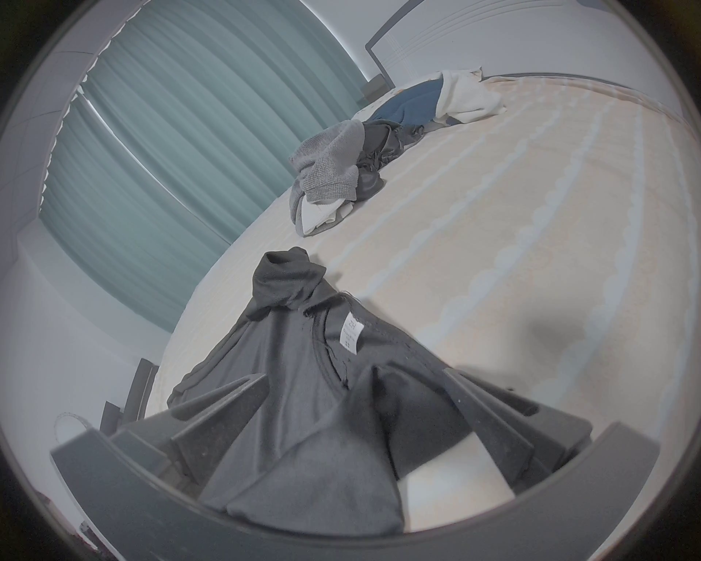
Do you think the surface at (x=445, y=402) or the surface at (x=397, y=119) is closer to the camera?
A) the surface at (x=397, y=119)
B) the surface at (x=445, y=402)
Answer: B
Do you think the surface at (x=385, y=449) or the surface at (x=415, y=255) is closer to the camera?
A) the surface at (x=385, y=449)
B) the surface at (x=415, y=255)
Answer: A
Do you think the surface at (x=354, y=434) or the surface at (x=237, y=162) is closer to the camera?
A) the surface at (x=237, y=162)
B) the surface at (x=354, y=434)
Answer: B
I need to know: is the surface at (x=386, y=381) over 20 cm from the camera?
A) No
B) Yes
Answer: A
